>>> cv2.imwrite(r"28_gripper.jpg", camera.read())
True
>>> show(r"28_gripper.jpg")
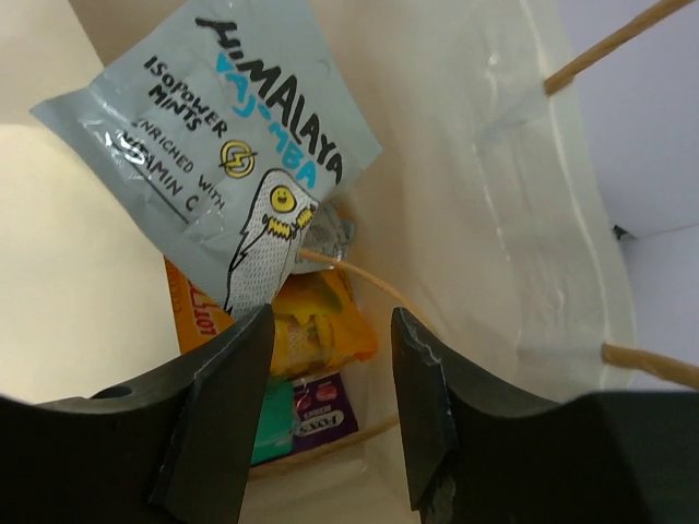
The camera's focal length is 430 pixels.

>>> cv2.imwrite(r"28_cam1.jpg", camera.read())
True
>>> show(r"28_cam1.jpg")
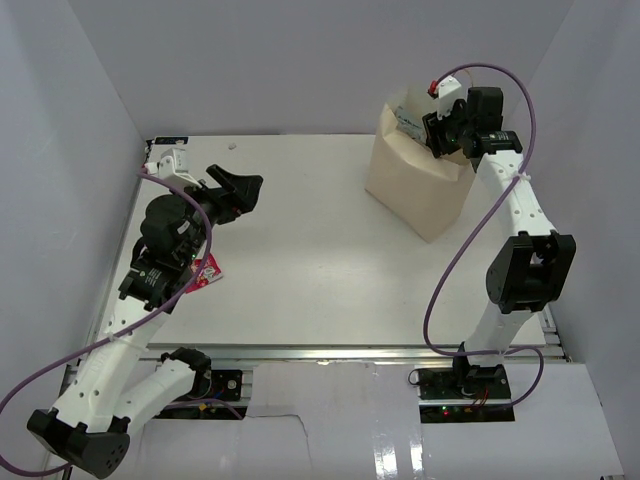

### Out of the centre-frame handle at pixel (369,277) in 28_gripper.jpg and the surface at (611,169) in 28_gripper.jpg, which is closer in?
Pretty sure it's the centre-frame handle at pixel (369,277) in 28_gripper.jpg.

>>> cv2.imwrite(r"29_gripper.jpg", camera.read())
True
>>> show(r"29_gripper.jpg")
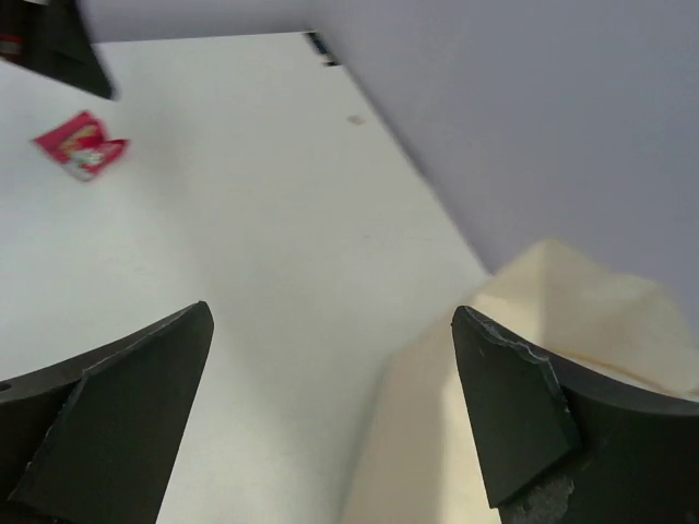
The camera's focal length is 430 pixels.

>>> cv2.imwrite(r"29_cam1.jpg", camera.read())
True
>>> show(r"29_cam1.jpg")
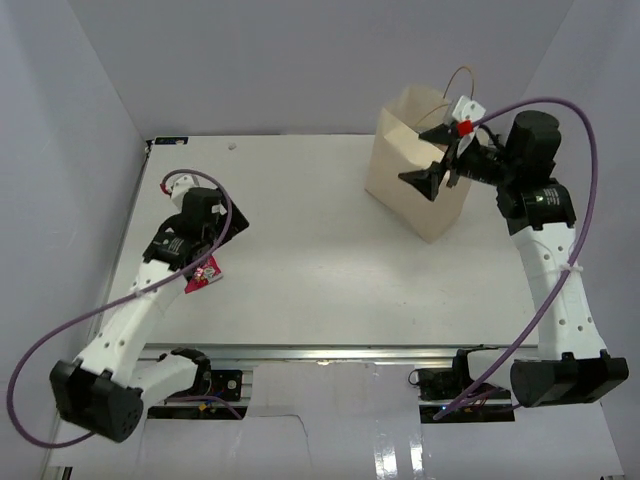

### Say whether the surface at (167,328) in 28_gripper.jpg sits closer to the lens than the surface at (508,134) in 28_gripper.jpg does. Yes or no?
No.

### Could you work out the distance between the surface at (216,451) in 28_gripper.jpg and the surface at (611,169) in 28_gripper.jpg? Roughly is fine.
46 centimeters or so.

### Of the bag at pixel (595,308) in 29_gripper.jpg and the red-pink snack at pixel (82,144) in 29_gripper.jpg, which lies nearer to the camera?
Looks like the bag.

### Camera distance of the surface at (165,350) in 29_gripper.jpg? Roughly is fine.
11 centimeters.

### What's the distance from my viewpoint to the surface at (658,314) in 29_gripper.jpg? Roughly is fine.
The camera is 36 centimeters from the surface at (658,314) in 29_gripper.jpg.

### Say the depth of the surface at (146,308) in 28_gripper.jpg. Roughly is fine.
Maybe 36 centimeters.

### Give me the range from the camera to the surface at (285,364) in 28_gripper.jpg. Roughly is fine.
Estimated at 26 centimeters.

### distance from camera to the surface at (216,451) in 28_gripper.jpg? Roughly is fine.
It's roughly 9 centimeters from the lens.

